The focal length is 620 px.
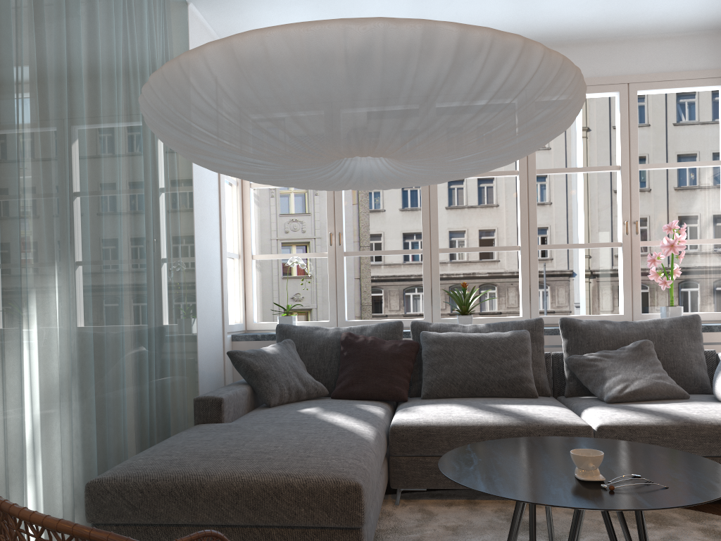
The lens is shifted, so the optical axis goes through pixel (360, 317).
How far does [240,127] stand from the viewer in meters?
1.76

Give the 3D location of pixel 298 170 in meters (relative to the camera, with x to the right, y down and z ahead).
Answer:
(-0.21, -0.51, 2.14)

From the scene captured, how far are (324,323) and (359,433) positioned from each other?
194 cm

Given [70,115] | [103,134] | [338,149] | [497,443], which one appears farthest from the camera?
[103,134]

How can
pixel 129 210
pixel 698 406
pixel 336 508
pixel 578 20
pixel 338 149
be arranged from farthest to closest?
pixel 578 20
pixel 698 406
pixel 129 210
pixel 336 508
pixel 338 149

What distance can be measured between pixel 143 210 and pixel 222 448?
4.29 feet

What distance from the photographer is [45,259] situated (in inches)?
88.6

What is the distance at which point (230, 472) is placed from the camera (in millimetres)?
2132

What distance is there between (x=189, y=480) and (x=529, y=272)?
119 inches

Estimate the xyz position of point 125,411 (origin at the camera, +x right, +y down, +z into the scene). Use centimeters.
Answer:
(-106, 43, 281)

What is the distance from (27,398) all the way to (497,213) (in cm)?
5766

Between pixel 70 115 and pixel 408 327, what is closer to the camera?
pixel 70 115

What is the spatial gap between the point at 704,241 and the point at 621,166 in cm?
76

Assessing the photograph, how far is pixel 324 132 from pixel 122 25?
1710mm

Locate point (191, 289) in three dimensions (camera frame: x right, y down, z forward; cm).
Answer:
(-98, -16, 361)

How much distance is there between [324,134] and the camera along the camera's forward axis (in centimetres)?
176

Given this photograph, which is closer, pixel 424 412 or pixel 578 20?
pixel 424 412

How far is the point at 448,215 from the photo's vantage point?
2324 inches

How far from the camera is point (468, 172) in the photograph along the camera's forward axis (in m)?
2.26

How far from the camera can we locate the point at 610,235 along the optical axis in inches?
2005

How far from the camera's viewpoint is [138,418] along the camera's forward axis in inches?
115

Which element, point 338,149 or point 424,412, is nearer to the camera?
point 338,149

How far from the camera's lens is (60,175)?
2.36m
